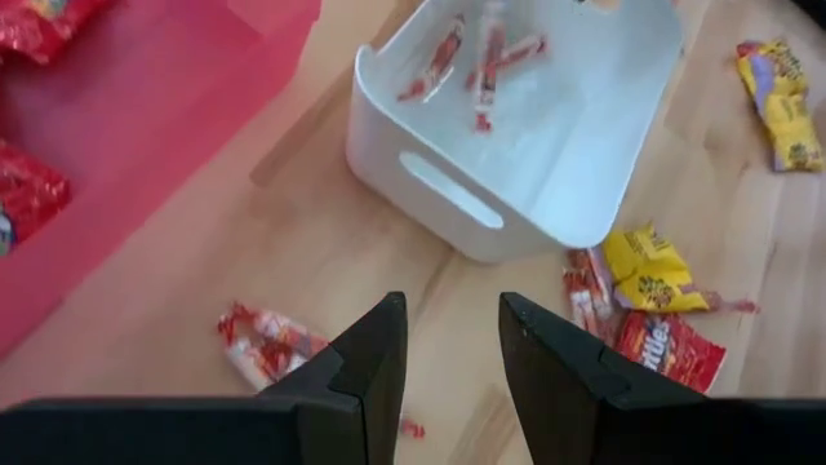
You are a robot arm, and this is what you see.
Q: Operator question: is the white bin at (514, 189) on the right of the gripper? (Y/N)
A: Y
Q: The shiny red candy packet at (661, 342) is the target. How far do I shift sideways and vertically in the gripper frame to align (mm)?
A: In the end effector's frame, pointing the fingers straight at the shiny red candy packet at (661, 342) calls for a shift of 152 millimeters right and 105 millimeters down.
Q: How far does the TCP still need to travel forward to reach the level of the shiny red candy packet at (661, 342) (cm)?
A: 13.9 centimeters along the approach axis.
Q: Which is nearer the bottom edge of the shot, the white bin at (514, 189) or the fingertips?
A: The fingertips are closer to the bottom edge than the white bin at (514, 189).
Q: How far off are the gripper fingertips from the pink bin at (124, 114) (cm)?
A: I'd put it at 21.0 centimeters.
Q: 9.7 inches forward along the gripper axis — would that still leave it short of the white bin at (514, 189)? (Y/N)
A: N
